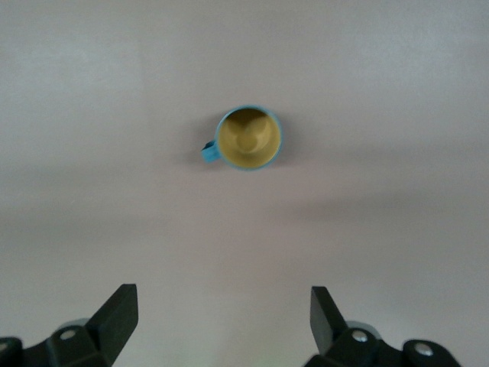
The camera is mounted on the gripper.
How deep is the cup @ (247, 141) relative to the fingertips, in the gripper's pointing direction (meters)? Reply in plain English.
The gripper's remaining advance to be level with the cup @ (247, 141) is 0.312 meters.
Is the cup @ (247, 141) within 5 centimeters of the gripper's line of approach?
Nope.
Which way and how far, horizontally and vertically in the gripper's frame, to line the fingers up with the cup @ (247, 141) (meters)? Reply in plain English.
To center the cup @ (247, 141) on the tool axis, the gripper moves 0.015 meters right and 0.091 meters up.
